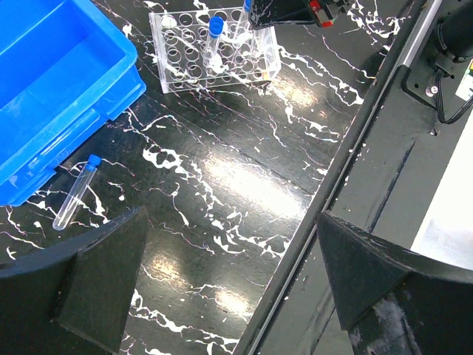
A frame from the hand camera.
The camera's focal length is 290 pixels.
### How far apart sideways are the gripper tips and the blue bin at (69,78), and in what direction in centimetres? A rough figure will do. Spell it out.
Eighteen centimetres to the left

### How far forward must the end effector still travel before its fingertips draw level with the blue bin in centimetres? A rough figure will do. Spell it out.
Twenty centimetres

